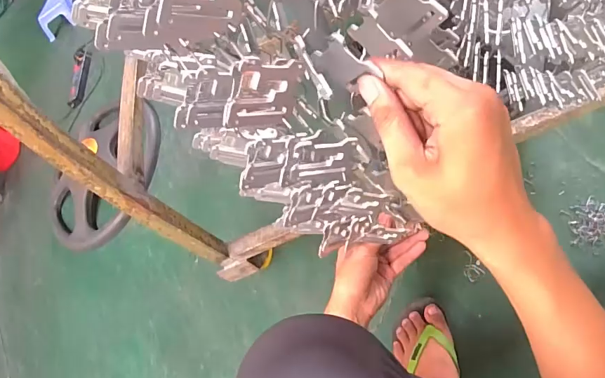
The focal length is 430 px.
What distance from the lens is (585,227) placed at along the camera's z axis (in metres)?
0.68

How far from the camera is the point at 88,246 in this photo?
3.669 ft

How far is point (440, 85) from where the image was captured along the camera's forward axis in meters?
0.23

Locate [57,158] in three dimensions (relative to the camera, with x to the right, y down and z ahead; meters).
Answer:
(-0.282, -0.030, 0.430)

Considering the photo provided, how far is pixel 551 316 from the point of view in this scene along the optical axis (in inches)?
9.33

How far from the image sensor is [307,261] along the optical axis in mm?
861

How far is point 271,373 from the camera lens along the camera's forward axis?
236mm

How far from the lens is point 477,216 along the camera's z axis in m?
0.23

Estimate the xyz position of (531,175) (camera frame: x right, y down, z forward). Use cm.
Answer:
(45.1, -2.6, 77.3)

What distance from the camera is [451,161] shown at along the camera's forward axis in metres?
0.23

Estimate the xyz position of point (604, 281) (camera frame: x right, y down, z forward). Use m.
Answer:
(0.540, 0.179, 0.635)

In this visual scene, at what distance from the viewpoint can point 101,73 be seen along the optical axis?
5.161 feet
